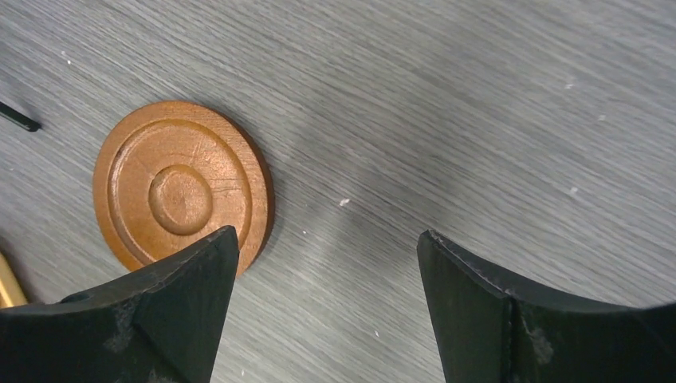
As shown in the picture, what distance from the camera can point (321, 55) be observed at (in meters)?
0.179

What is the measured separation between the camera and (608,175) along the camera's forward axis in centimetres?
16.2

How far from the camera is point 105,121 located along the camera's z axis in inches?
8.15

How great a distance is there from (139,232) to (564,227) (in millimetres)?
231

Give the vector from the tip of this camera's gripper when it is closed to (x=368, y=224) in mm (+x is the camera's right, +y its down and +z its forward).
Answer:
(22, -3, 37)

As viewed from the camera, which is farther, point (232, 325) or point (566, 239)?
point (232, 325)

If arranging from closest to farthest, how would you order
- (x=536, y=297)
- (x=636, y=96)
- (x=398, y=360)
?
(x=536, y=297), (x=636, y=96), (x=398, y=360)

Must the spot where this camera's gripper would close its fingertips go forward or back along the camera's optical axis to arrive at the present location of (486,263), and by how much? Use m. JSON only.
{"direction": "back", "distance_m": 0.046}

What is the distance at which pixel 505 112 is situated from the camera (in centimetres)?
16.6

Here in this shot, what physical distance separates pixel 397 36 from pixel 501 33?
49mm

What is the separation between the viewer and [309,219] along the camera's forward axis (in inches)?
7.54

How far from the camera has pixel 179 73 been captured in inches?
7.65

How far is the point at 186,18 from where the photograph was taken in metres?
0.189

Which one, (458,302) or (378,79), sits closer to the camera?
(458,302)

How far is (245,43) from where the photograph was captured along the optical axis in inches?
7.29

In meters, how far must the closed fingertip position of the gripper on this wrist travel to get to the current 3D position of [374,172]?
0.050

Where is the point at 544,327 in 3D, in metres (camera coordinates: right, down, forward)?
(0.038, 0.024, 0.062)

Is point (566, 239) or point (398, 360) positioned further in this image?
point (398, 360)

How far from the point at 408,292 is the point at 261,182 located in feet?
0.325

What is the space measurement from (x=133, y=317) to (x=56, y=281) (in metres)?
0.216

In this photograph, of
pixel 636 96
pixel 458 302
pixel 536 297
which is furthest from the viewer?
pixel 636 96

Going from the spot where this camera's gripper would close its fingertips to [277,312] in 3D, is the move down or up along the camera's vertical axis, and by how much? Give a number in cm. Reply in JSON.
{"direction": "down", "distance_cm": 5.1}

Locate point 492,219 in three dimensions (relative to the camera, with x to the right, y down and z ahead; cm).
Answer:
(8.0, 1.2, 17.4)

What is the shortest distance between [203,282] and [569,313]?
0.322 feet

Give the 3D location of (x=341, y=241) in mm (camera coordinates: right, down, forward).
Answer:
(4, 25, 190)

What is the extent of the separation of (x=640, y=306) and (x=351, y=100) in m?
0.176

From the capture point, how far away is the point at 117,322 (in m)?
0.067
